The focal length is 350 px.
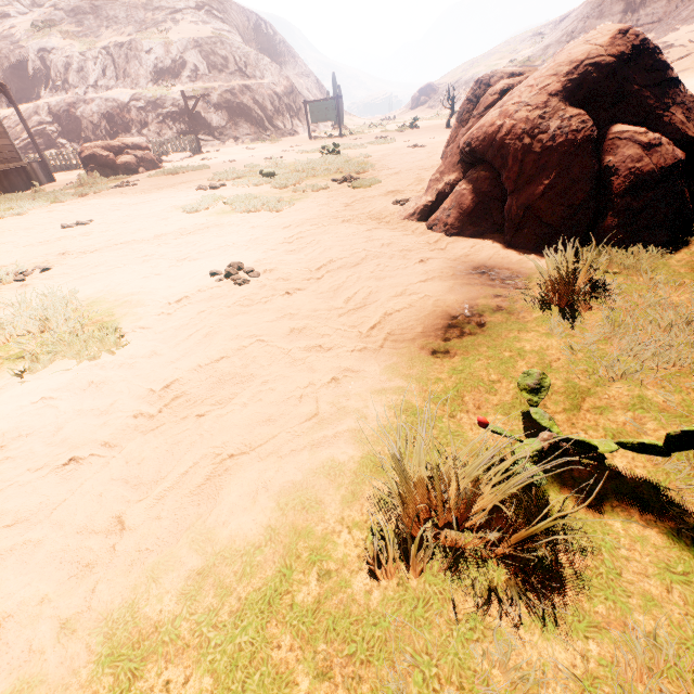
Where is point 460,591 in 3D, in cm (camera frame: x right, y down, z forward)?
(37, 79, 112)

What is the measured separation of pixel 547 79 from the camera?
332cm

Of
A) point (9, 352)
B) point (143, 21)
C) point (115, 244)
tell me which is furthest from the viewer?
point (143, 21)

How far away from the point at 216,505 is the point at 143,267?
12.6ft

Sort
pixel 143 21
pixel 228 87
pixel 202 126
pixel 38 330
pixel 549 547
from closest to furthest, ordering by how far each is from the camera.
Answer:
pixel 549 547 → pixel 38 330 → pixel 202 126 → pixel 228 87 → pixel 143 21

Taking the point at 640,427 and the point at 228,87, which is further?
the point at 228,87

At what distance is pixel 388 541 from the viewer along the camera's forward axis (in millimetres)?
1221

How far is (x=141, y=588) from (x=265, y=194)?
8001 millimetres

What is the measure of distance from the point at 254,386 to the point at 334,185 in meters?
6.97

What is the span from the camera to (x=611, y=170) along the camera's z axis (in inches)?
123

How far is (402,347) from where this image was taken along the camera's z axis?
231cm

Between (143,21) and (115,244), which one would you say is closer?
(115,244)

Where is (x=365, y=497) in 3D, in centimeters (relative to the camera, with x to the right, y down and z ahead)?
(8, 63, 145)

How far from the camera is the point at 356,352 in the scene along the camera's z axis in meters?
2.32

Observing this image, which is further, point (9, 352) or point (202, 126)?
point (202, 126)

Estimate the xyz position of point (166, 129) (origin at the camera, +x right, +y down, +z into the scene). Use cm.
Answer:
(-1134, -1366, 2180)

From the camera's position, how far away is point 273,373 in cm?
221

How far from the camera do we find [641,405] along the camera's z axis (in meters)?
1.66

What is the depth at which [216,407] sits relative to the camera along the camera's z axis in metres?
2.00

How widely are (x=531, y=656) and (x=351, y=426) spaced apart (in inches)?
41.2

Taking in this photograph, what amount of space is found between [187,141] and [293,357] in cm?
2549

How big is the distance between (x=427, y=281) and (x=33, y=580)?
3.04m

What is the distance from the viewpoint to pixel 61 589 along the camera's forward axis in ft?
4.13
